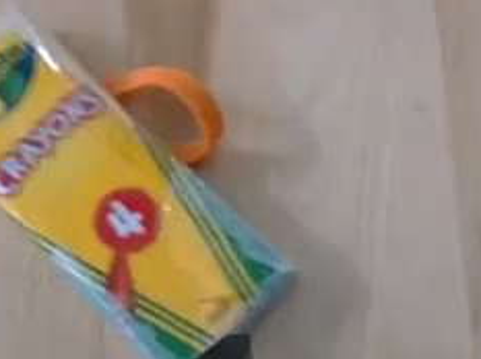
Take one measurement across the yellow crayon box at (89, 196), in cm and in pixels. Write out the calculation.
True span ≈ 3.5 cm
Edges: (42, 244), (150, 136)
Span in the image = sqrt((150 - 42)^2 + (244 - 136)^2) = 153 px
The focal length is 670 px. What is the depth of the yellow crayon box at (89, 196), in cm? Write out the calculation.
Distance from the camera = focal length * true span / span in the image = 670 * 3.5 / 153 = 15.3 cm
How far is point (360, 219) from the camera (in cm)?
16.6
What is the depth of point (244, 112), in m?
0.172
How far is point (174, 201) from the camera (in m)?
0.152
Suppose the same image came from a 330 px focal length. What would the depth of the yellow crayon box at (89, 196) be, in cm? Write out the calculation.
Distance from the camera = focal length * true span / span in the image = 330 * 3.5 / 153 = 7.5 cm
